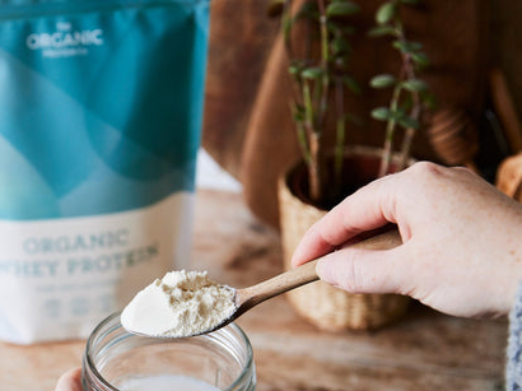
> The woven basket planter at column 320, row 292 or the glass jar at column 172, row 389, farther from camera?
The woven basket planter is the more distant one.
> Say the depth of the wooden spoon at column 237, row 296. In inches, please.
20.8 inches from the camera.
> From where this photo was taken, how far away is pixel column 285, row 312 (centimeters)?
I'd say 76.1 centimeters.
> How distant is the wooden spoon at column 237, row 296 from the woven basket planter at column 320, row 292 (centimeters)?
I'd say 20.6 centimeters.
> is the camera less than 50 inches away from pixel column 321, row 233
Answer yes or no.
Yes.
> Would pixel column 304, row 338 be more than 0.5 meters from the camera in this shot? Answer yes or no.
Yes.
